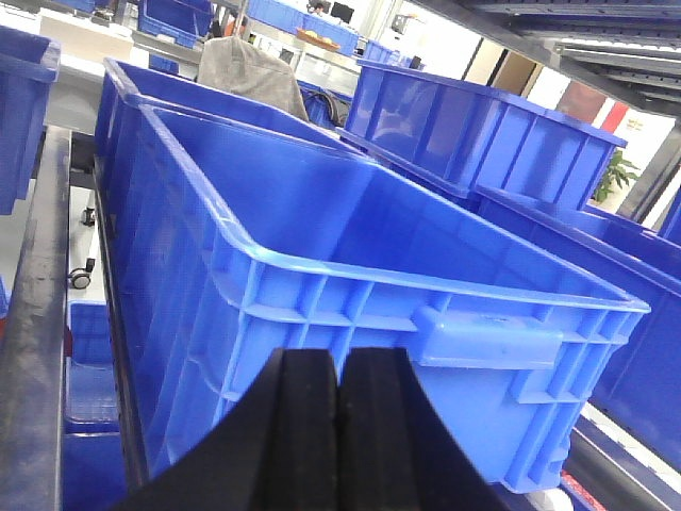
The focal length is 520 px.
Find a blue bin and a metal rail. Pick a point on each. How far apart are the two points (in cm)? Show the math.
Blue bin: at (245, 258), depth ~ 23.7 cm
Metal rail: at (32, 346), depth ~ 33.2 cm
Difference across the image ~ 16.0 cm
Depth difference = 33.2 - 23.7 = 9.5 cm
Distance = sqrt(difference across the image**2 + depth difference**2) = sqrt(16.0**2 + 9.5**2) = 18.6 cm
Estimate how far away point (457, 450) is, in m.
0.08
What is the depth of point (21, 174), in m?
0.58
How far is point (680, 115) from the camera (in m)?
1.35
